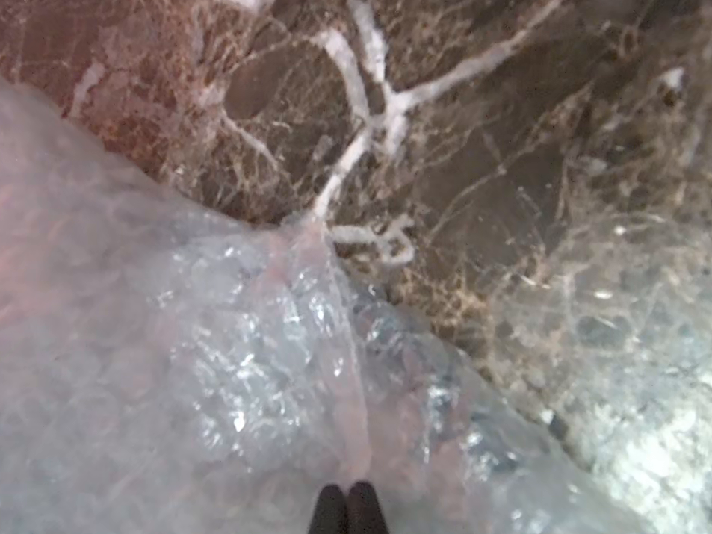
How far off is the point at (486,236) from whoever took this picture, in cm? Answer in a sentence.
I'd say 11.6 centimetres.
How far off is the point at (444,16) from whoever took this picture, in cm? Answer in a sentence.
I'd say 11.3 centimetres.
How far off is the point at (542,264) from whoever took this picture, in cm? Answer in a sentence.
I'd say 11.4 centimetres.
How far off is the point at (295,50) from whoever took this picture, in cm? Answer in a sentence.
I'd say 11.9 centimetres.
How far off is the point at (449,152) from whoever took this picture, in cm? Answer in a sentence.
I'd say 11.5 centimetres.
